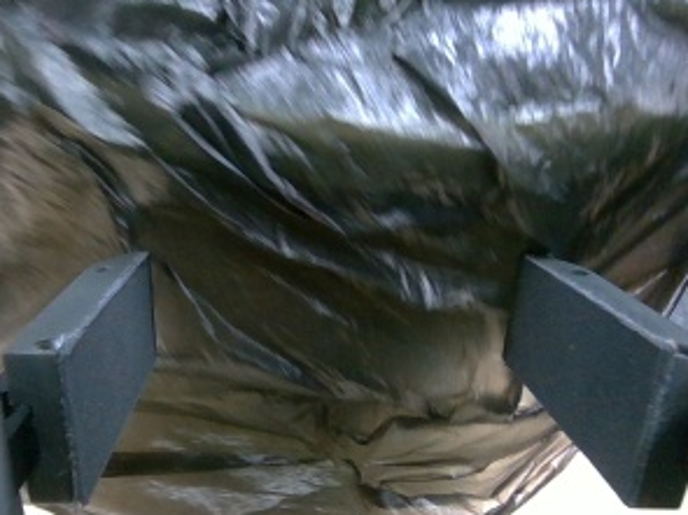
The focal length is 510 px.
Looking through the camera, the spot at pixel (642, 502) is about 8 cm away.
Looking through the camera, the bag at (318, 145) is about 8 cm away.
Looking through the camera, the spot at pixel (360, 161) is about 9 cm away.
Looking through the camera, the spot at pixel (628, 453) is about 8 cm away.
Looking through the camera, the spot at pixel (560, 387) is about 9 cm away.
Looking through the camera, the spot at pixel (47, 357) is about 6 cm away.
